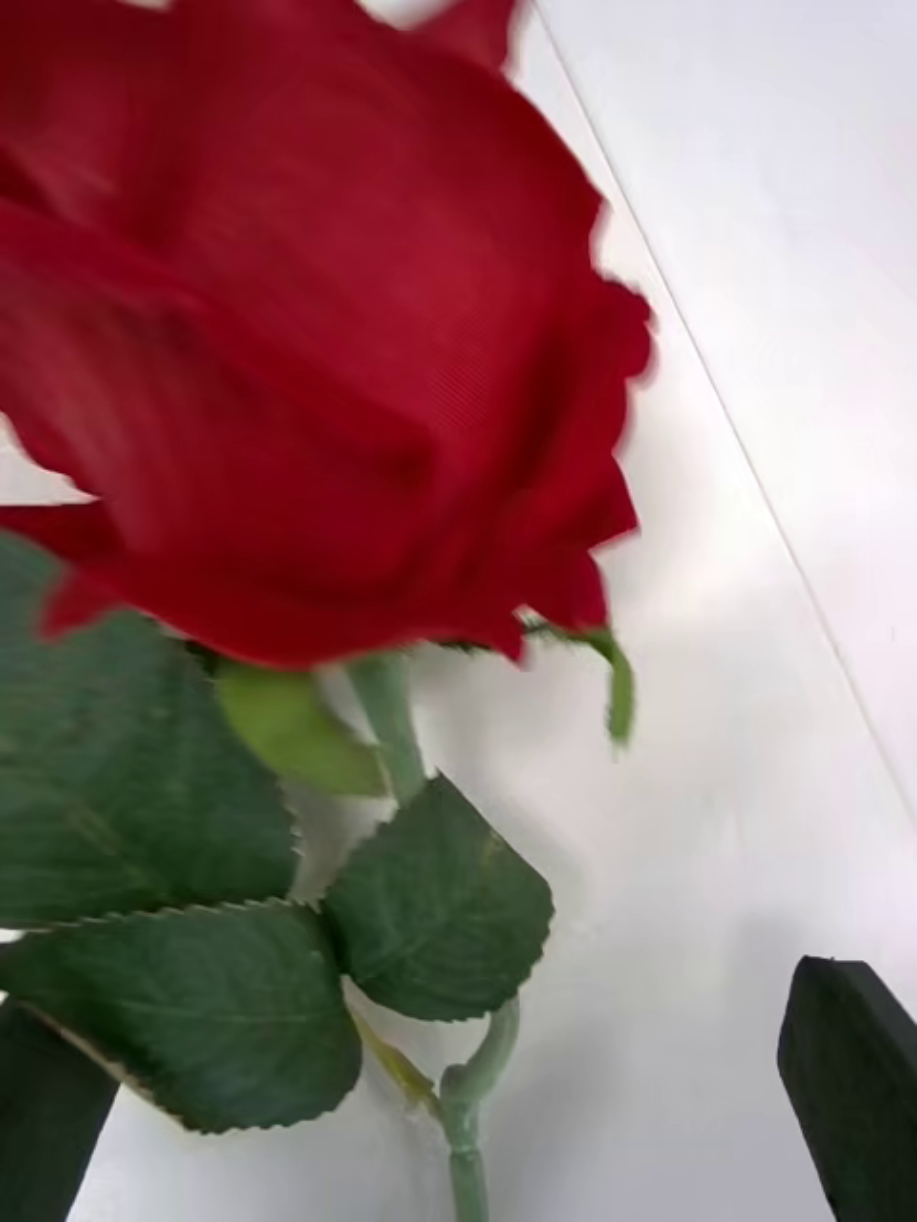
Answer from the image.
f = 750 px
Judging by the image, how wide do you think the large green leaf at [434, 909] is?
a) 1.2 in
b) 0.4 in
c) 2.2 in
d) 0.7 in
a)
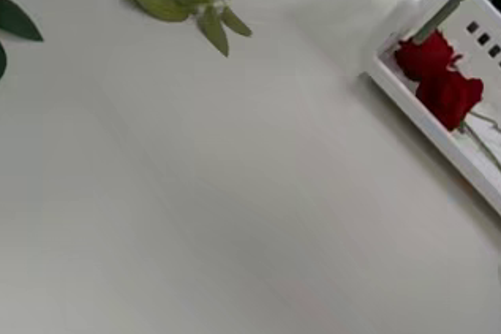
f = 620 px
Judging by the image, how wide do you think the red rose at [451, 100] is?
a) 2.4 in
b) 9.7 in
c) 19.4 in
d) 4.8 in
a)
